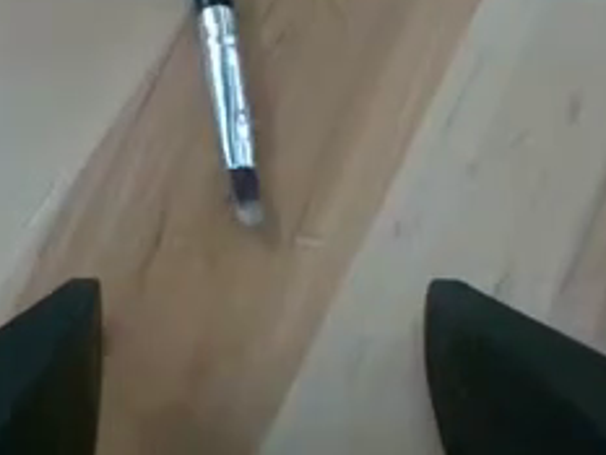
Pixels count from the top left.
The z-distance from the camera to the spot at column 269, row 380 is one hundred thirteen millimetres.
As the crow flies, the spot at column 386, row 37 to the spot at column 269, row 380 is fifty-nine millimetres.
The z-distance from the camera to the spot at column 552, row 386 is eighty millimetres.
